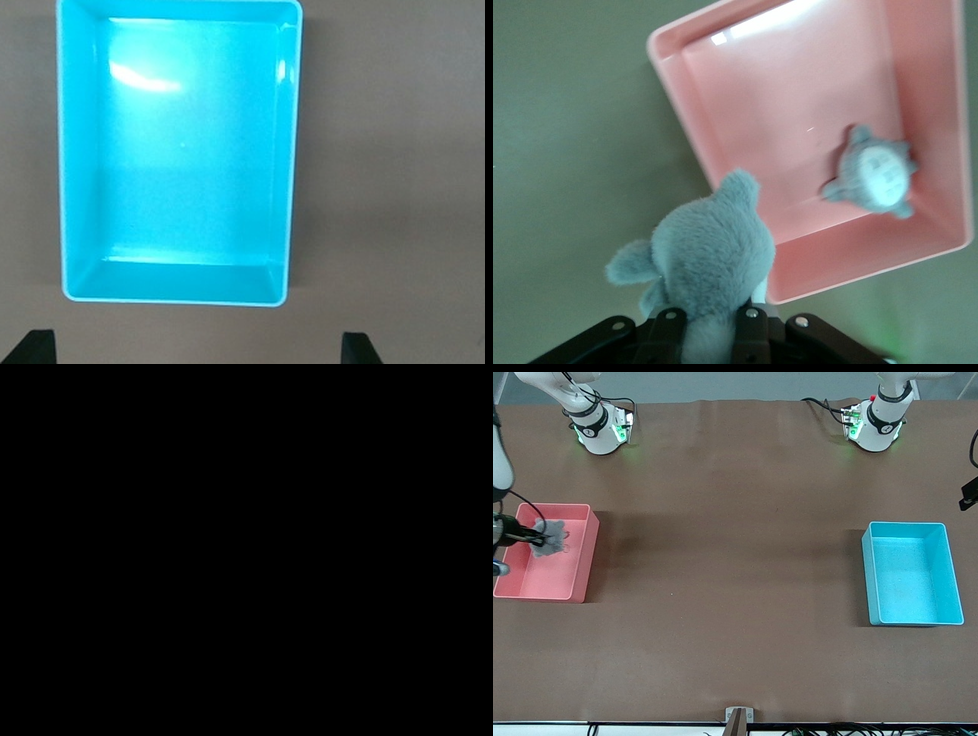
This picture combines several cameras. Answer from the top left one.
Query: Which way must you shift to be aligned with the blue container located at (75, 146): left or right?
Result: Left.
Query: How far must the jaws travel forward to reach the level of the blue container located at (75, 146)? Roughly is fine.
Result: 37 cm.
